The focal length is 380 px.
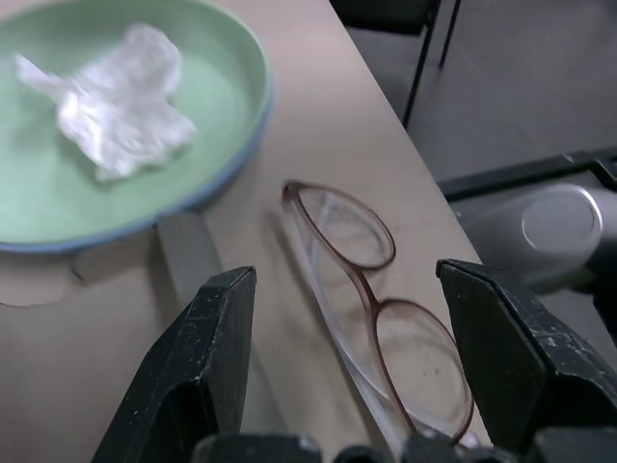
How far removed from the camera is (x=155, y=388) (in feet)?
0.195

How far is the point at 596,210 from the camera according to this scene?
0.274 meters

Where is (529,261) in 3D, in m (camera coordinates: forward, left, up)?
(0.306, -0.179, -0.023)

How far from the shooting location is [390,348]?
13.7 cm

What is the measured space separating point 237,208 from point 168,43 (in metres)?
0.109

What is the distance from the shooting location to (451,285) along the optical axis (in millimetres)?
106

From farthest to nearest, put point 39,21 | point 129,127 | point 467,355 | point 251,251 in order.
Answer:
point 39,21, point 129,127, point 251,251, point 467,355

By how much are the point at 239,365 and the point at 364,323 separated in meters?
0.069

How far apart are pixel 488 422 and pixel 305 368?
6.7 centimetres

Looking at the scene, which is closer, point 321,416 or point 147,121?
point 321,416

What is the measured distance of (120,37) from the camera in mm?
225

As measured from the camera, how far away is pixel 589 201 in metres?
0.280

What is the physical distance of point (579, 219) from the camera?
0.919ft

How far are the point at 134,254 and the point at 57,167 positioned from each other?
0.068 metres

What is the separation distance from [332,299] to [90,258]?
97 mm

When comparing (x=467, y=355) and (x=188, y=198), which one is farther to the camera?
(x=188, y=198)

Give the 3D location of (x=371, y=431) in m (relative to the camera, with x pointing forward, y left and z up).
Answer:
(0.122, -0.020, -0.064)

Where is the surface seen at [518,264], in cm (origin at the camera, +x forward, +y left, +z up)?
(31.3, -17.4, -2.6)

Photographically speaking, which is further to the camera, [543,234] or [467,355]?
[543,234]

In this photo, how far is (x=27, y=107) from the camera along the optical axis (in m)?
0.196

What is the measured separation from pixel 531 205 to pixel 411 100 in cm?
67.3

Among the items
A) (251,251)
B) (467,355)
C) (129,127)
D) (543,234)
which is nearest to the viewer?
(467,355)

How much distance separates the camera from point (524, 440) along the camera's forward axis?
66mm
